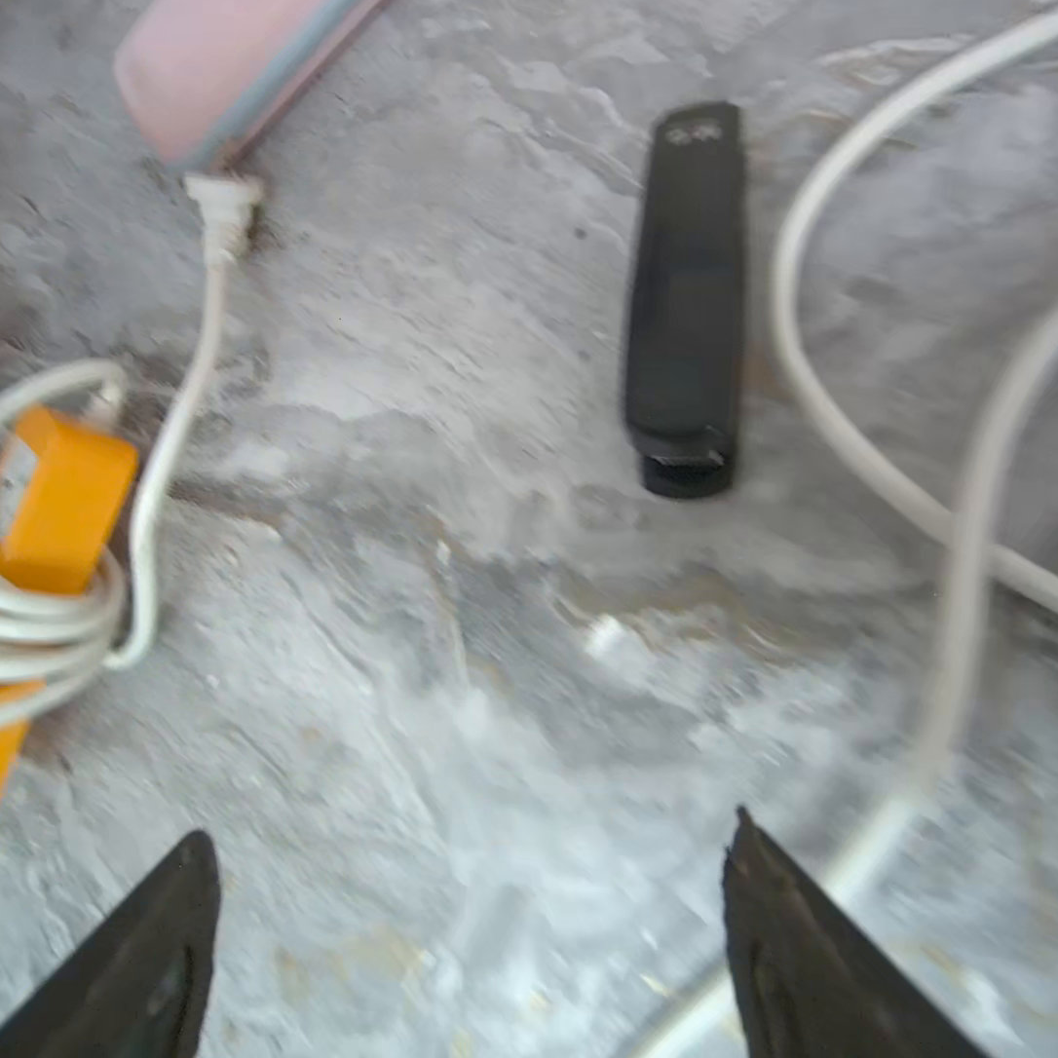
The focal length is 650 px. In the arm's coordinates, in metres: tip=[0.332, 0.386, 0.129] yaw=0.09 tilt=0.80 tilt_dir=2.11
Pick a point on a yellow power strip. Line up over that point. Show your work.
Yellow power strip: at (65, 487)
Spot straight below the gripper: (637, 768)
Offset right in the picture ≈ -0.201 m
Offset up in the picture ≈ 0.088 m
Picture right, in the arm's axes = (cos(yaw), sin(yaw)) = (cos(0.09), sin(0.09)) = (0.996, 0.090)
Picture up, in the arm's axes = (-sin(yaw), cos(yaw)) = (-0.090, 0.996)
Move = offset right × picture right + offset up × picture up = -0.201 × (0.996, 0.090) + 0.088 × (-0.090, 0.996) = (-0.208, 0.070) m
Goal = tip + move = (0.332, 0.386) + (-0.208, 0.070) = (0.124, 0.456) m
Length of the move = √((-0.208)² + 0.070²) = 0.219 m
Already lined up (within 0.02 m)? 0.219 ≥ 0.02, so no
